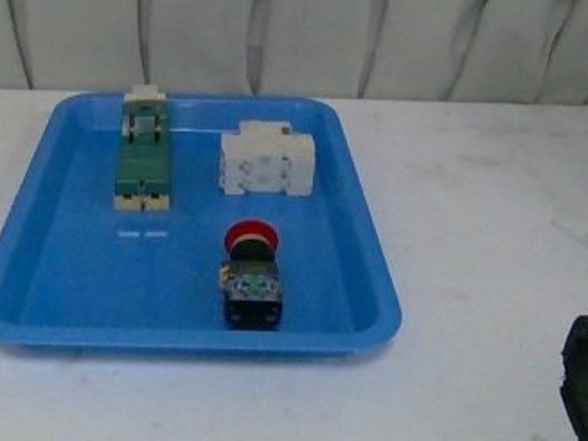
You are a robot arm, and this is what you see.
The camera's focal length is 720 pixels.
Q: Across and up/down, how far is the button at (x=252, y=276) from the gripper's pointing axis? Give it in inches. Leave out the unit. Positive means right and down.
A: 1.1, 9.0
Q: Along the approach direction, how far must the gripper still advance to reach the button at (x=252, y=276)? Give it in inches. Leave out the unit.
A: 11.3
